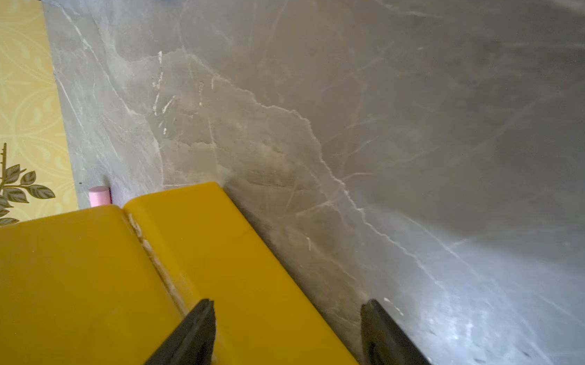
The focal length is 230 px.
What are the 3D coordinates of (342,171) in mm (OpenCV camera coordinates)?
(30, -7, 145)

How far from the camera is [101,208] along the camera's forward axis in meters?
0.138

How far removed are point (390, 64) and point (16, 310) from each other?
0.198 m

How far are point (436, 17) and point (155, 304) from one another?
0.191 metres

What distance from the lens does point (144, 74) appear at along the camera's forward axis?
9.75 inches

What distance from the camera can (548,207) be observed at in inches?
3.94

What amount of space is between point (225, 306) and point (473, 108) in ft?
0.509

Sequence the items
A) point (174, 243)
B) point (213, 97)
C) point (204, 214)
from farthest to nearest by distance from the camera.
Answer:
point (213, 97) > point (204, 214) > point (174, 243)

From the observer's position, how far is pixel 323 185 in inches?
6.03

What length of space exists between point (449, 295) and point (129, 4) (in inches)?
14.38

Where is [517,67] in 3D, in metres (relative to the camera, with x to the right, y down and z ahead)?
(0.090, -0.043, 0.098)

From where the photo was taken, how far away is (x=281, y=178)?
6.72 inches

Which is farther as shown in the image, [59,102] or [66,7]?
[59,102]

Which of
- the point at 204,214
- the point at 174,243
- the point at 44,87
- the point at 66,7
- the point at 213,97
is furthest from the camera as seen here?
the point at 44,87

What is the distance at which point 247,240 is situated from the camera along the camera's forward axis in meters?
0.174

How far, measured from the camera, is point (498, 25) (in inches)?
3.87

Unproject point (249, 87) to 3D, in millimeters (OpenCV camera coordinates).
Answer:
(-32, -66, 173)

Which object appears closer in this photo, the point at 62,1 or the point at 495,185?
the point at 495,185

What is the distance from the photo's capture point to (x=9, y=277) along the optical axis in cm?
9.9

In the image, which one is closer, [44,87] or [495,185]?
[495,185]

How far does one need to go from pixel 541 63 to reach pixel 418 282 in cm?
10.5

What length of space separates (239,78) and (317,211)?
0.362 ft

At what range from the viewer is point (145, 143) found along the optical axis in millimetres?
272
